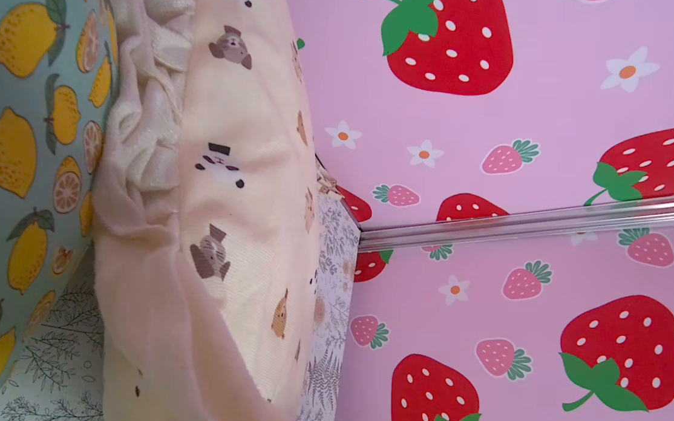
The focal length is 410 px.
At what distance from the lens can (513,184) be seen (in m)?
0.725

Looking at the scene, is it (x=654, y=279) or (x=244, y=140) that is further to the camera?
(x=654, y=279)

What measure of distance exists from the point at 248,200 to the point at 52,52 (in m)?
0.126

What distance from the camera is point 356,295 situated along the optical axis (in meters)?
0.873

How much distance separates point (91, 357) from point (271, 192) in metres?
0.212

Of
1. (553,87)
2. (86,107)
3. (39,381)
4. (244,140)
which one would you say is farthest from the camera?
(553,87)

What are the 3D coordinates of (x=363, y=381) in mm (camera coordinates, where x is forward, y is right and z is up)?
(764, 52, -318)

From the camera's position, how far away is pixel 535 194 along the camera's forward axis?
0.735 meters

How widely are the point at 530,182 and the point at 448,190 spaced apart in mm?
143

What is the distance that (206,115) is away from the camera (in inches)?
10.14

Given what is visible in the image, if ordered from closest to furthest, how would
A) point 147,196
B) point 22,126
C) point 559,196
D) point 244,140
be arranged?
point 22,126, point 147,196, point 244,140, point 559,196

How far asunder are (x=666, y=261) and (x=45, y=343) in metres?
0.843

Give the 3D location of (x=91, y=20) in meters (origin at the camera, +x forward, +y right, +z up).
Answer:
(0.178, -0.100, 0.071)

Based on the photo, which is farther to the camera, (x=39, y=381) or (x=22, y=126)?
(x=39, y=381)

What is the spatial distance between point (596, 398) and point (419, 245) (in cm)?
41.4

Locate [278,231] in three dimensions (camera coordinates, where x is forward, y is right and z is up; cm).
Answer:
(28.1, -4.0, -1.6)

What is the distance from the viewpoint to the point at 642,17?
0.485 meters

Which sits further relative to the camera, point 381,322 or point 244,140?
point 381,322

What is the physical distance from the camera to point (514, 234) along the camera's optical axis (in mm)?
783

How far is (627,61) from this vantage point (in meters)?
0.525

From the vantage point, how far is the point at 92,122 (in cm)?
19.1

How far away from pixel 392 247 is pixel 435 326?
19.8 centimetres

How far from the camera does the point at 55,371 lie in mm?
312
